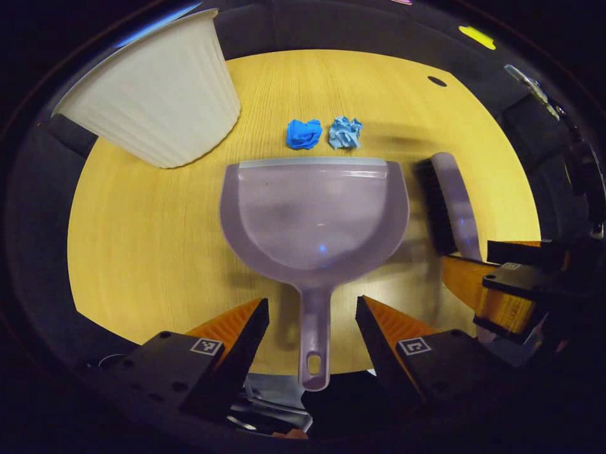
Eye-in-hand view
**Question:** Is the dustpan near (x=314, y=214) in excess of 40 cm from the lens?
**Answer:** No

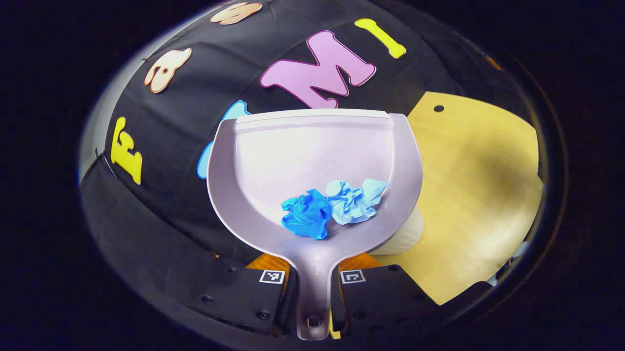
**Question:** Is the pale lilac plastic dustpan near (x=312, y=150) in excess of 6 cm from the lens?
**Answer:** Yes

